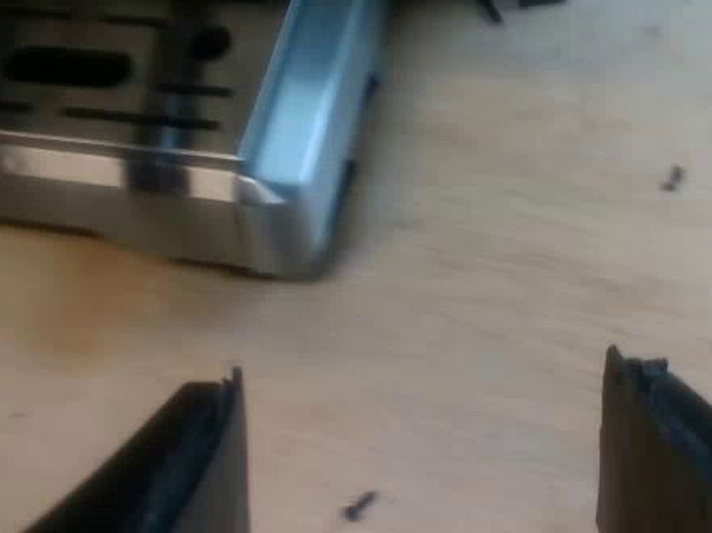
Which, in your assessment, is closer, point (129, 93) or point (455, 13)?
point (129, 93)

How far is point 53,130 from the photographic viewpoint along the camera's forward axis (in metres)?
0.40

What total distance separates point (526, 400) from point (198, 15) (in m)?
0.20

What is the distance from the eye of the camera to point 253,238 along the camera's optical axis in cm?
38.0

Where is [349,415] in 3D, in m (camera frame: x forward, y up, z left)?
(0.377, -0.057, 0.002)

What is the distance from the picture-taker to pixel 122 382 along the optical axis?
1.318 feet

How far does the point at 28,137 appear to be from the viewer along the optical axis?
398mm

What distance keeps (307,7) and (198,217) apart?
0.319 ft

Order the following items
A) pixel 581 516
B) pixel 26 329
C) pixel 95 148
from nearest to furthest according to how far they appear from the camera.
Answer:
1. pixel 581 516
2. pixel 95 148
3. pixel 26 329

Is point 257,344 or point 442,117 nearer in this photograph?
point 257,344

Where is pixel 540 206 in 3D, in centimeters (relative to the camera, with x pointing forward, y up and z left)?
(40.6, 2.5, -7.7)

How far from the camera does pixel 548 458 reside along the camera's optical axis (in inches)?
13.95

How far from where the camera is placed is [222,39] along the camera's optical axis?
40.1cm

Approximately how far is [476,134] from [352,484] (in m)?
0.16

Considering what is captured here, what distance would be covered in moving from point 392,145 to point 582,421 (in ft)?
0.49

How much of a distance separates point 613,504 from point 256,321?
0.951 feet

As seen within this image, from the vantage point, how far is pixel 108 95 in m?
0.40

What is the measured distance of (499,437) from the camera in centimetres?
36.2

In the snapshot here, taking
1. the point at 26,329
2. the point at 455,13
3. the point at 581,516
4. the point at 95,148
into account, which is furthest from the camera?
the point at 455,13

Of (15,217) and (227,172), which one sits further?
(15,217)

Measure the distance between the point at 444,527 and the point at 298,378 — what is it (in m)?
0.08

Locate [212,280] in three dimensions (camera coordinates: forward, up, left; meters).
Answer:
(0.418, -0.006, 0.060)

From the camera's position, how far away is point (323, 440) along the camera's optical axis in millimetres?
374
